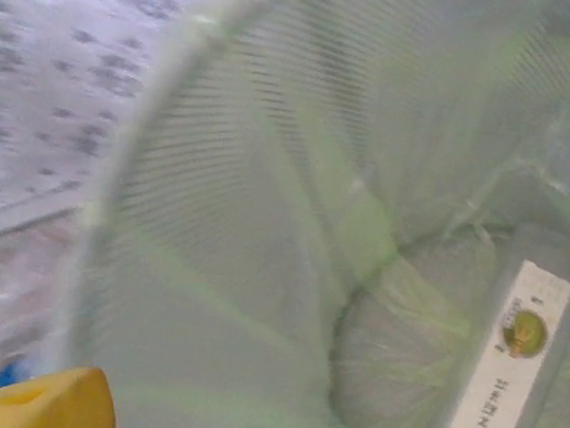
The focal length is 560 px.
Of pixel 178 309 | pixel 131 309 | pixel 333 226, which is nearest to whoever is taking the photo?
pixel 131 309

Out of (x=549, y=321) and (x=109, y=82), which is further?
(x=109, y=82)

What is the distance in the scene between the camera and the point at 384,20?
212 mm

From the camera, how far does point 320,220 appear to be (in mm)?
296

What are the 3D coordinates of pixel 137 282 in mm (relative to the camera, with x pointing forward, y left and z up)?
(180, 45, -21)

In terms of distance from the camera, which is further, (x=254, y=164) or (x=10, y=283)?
(x=10, y=283)

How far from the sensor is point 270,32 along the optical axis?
195 mm

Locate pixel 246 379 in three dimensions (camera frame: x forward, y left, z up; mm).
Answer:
(241, 16, -69)

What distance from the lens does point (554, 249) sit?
345 millimetres

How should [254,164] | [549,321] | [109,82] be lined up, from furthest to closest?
[109,82] > [549,321] > [254,164]

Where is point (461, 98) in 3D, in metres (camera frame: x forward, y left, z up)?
(0.260, -0.085, 0.056)

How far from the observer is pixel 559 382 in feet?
1.20

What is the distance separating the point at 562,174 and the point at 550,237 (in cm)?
7.1

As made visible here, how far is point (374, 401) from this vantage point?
15.55 inches

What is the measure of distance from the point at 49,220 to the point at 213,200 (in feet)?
1.22

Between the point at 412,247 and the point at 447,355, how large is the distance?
8.2cm

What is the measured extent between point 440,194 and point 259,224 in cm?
15.1

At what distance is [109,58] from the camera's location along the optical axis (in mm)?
422

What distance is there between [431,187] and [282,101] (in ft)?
0.49

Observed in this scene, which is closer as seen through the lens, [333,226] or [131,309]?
[131,309]

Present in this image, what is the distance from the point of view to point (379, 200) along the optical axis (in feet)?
1.10

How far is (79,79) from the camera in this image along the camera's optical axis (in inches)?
17.15

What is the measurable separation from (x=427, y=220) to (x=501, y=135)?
107 mm
